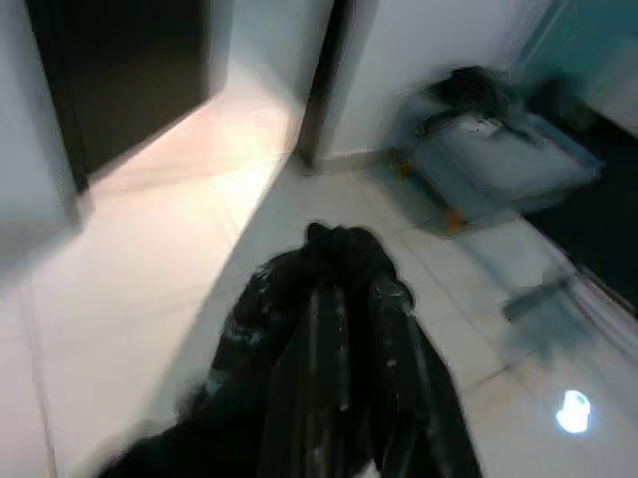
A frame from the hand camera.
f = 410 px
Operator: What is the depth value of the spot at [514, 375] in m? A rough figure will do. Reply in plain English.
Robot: 1.09 m from the camera.
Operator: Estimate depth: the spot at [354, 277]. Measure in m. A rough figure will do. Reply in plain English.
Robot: 0.10 m from the camera.
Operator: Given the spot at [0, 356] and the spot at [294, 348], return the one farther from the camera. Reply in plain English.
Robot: The spot at [0, 356] is the more distant one.
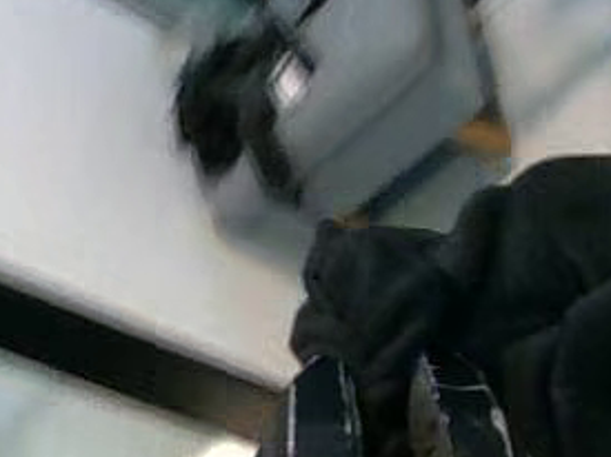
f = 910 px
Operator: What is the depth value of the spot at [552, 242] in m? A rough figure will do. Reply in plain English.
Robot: 0.11 m from the camera.
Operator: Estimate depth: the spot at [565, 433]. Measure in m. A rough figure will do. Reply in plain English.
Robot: 0.10 m from the camera.
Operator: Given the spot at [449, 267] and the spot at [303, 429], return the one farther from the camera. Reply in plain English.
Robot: The spot at [449, 267] is the more distant one.
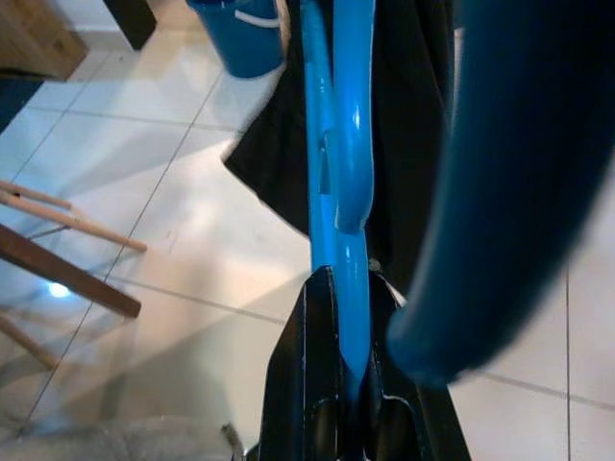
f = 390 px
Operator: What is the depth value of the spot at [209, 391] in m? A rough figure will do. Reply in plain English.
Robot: 0.81 m from the camera.
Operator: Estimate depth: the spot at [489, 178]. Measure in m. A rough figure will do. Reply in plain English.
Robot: 0.06 m from the camera.
